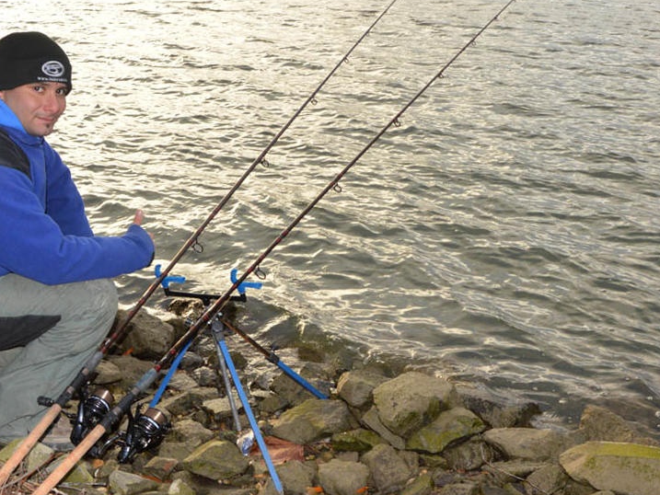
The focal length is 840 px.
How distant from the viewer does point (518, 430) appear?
210 inches

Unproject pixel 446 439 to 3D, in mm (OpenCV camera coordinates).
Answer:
(711, 1164, 5069)

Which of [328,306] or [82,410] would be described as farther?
[328,306]

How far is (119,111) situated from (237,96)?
2003 mm

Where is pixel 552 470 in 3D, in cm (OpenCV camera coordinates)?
(129, 129, 480)

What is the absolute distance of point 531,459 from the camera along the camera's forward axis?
5.06 meters

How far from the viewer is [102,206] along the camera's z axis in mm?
9875

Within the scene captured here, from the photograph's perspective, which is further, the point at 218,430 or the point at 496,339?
the point at 496,339

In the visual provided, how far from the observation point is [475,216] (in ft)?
30.8

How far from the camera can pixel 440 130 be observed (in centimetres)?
1246

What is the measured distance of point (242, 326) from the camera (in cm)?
724

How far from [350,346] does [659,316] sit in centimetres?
272

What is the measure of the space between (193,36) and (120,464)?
58.5 ft

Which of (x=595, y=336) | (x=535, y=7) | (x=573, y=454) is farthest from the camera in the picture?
(x=535, y=7)

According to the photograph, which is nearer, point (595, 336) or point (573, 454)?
point (573, 454)

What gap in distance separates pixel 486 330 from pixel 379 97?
793 cm

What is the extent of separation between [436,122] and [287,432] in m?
8.42

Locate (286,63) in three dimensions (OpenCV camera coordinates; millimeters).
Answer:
(-875, -3762, 17024)

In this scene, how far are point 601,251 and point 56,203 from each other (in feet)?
18.4

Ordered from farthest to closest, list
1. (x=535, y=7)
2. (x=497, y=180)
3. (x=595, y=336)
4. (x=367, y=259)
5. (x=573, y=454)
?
(x=535, y=7), (x=497, y=180), (x=367, y=259), (x=595, y=336), (x=573, y=454)

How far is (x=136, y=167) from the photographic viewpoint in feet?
36.8

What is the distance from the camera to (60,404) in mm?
3608

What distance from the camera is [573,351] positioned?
6.72m
